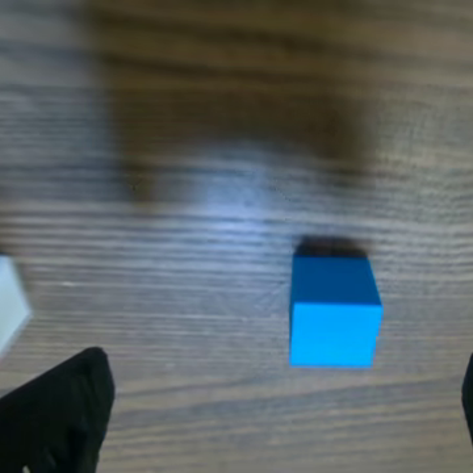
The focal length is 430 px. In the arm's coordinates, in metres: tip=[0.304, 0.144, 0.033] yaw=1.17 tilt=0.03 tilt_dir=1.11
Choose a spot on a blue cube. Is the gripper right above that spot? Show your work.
Blue cube: pixel (334, 309)
Going straight down, the gripper lands at: (289, 293)
Error right in the image: about 0.013 m
Error up in the image: about -0.002 m
Image right, in the arm's axes = (cos(yaw), sin(yaw)) = (cos(1.17), sin(1.17)) = (0.390, 0.921)
Image up, in the arm's axes = (-sin(yaw), cos(yaw)) = (-0.921, 0.390)
Move = error right * image right + error up * image up = 0.013 * (0.390, 0.921) + (-0.002) * (-0.921, 0.390) = (0.007, 0.011) m
Goal = tip + move = (0.304, 0.144) + (0.007, 0.011) = (0.311, 0.155) m
Distance to move = sqrt(0.007^2 + 0.011^2) = 0.013 m
Lined up (within 0.02 m)? 0.013 < 0.02, so yes
